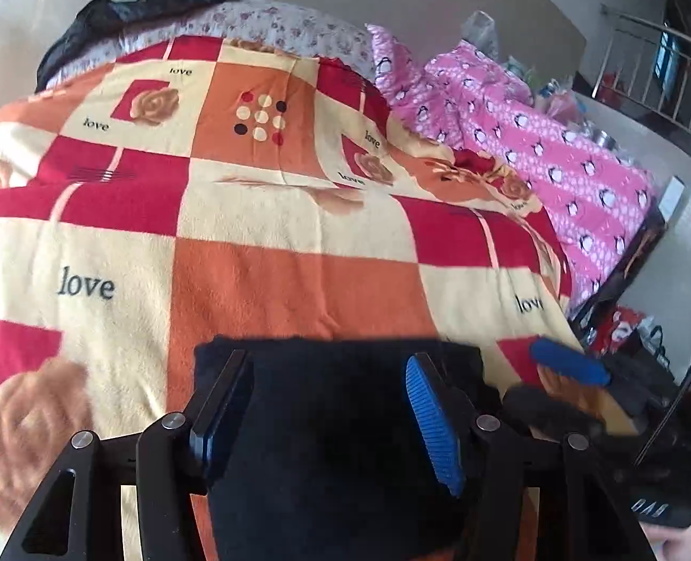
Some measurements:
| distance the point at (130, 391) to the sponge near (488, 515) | not found |
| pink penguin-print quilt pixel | (561, 158) |
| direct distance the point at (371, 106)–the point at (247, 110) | 38 cm |
